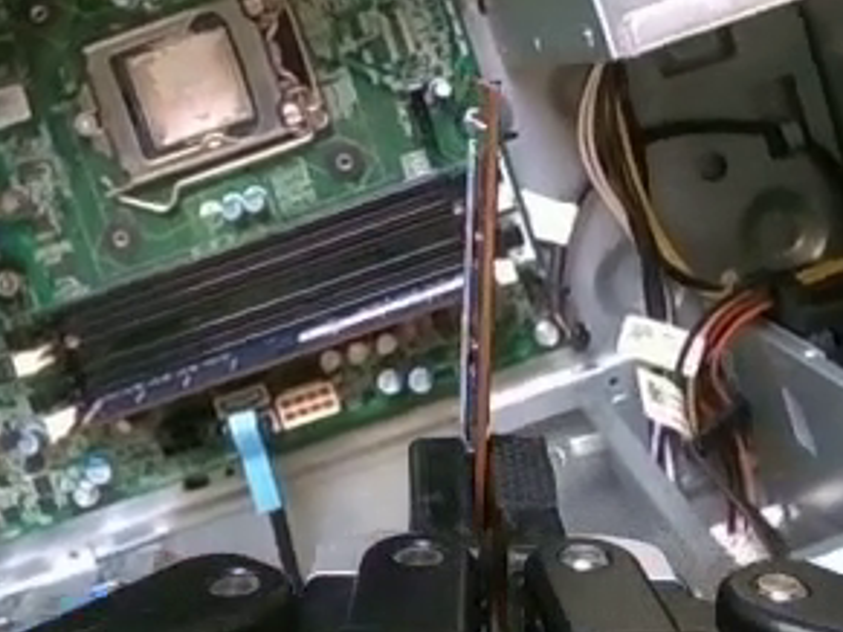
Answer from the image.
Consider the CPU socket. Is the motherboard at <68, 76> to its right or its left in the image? Left
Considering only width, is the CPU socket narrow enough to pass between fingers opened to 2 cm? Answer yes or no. No
